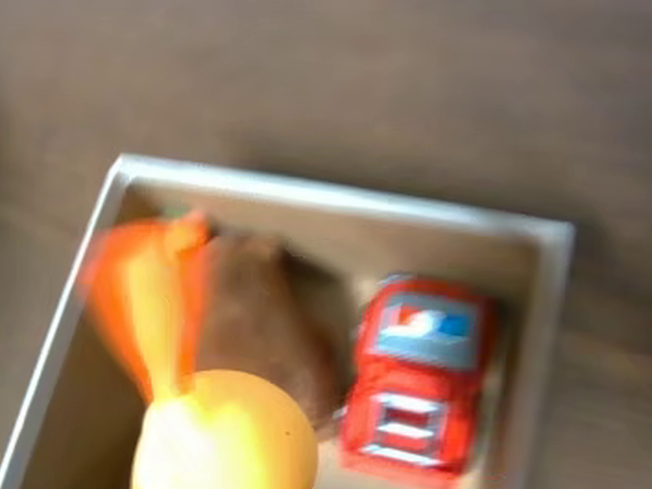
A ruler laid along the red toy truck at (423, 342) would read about eighty-five millimetres.
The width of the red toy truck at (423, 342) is fifty millimetres.
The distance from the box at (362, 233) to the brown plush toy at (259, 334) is sixty-two millimetres.
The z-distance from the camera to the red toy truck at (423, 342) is two hundred forty millimetres.
